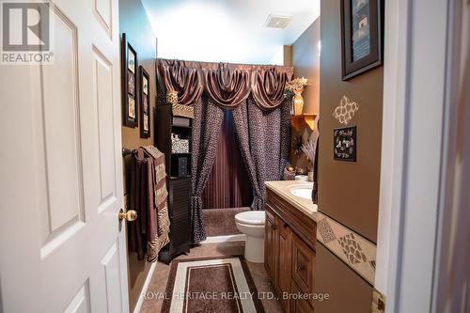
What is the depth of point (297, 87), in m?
2.383
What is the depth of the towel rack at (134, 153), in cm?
140.1
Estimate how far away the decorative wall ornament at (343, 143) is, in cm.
72.9
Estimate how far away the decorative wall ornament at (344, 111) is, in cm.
73.8
